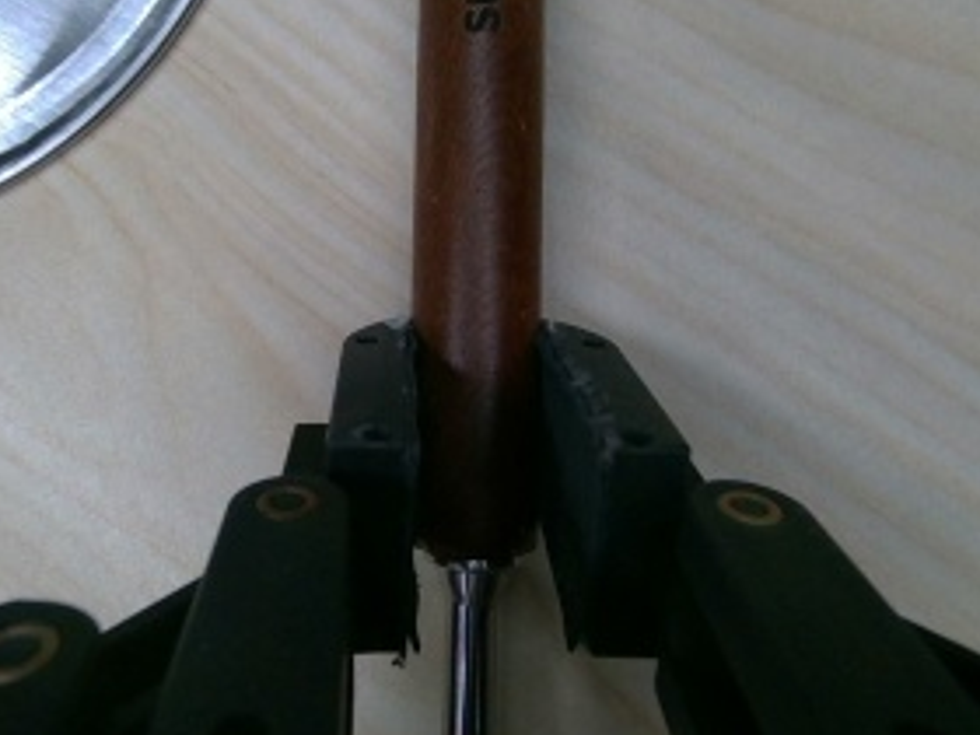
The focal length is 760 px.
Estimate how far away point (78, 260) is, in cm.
12.2
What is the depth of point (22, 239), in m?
0.12
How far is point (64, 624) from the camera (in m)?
0.06
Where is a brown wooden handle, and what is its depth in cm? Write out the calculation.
Pixel: (477, 152)
Edge pixels: (414, 231), (537, 233)
Size in pixels = sqrt((537 - 414)^2 + (233 - 231)^2) = 123 px
Physical size: about 1.4 cm
Distance = focal length * physical size / size in pixels = 760 * 1.4 / 123 = 8.7 cm
